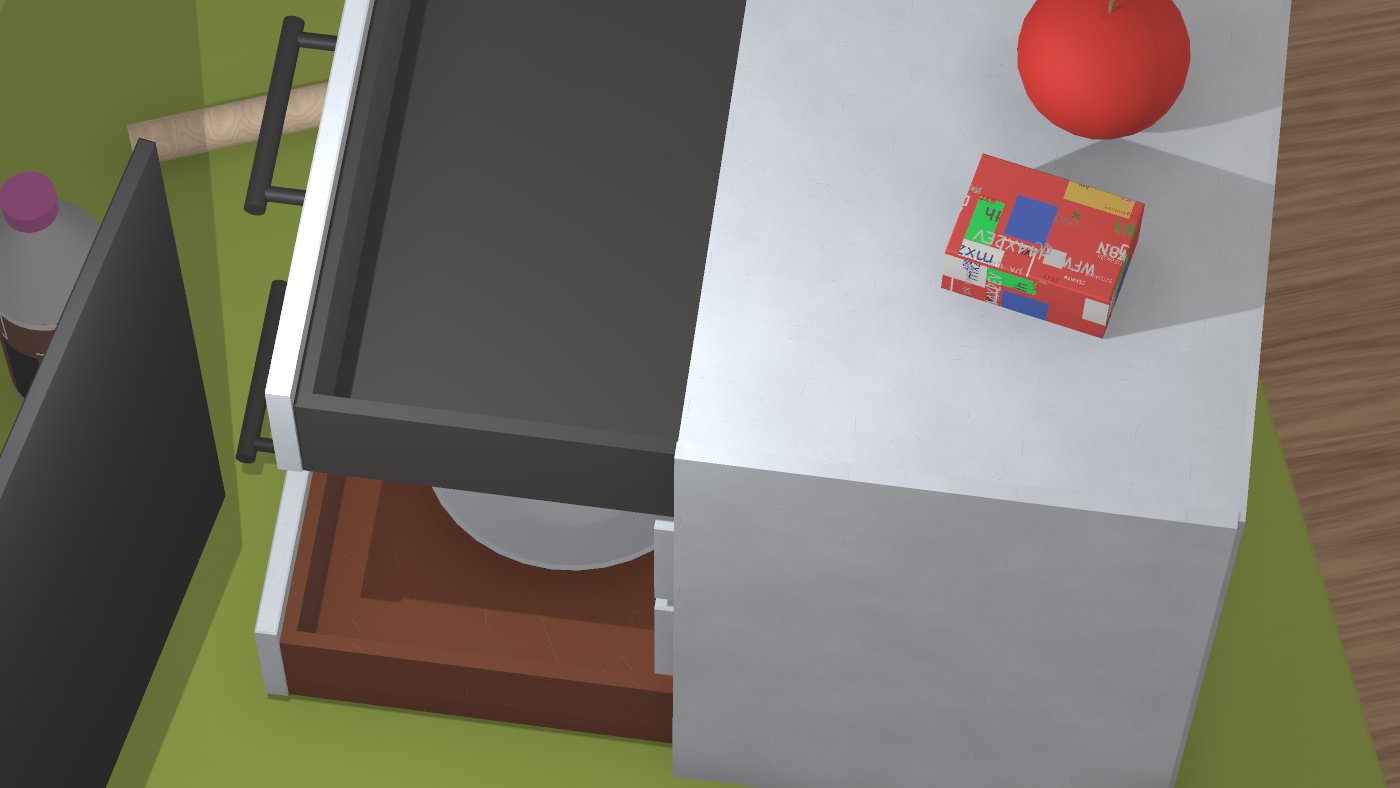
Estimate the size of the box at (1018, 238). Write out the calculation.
Actual span: about 8.2 cm
Edge pixels: (958, 219), (1126, 272)
Apparent span = sqrt((1126 - 958)^2 + (272 - 219)^2) = 176 px
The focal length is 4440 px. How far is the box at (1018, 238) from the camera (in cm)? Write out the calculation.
Distance from the camera = focal length * actual span / apparent span = 4440 * 8.2 / 176 = 206.9 cm
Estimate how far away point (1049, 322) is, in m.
2.095
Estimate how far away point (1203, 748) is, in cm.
241.2
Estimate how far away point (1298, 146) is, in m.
3.286
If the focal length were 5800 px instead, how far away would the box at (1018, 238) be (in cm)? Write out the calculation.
Distance from the camera = focal length * actual span / apparent span = 5800 * 8.2 / 176 = 270.2 cm
